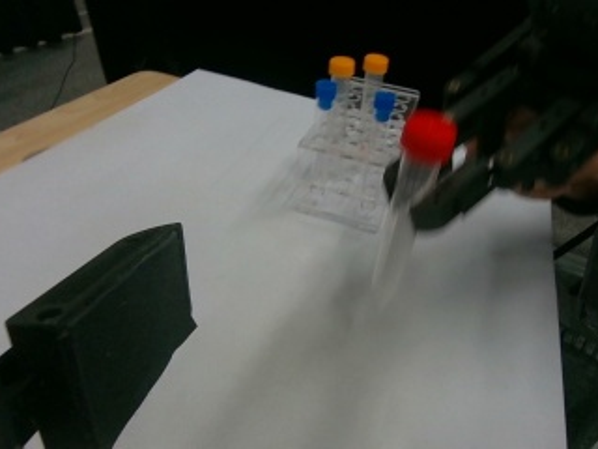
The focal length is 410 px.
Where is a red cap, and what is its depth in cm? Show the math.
Pixel: (428, 130)
Opposite edges: (403, 128), (455, 145)
Apparent span = sqrt((455 - 403)**2 + (145 - 128)**2) = 55 px
True span ~ 2.1 cm
Distance from the camera = focal length * true span / apparent span = 410 * 2.1 / 55 = 15.7 cm
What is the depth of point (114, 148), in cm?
42.0
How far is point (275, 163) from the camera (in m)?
0.433
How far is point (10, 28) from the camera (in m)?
1.897
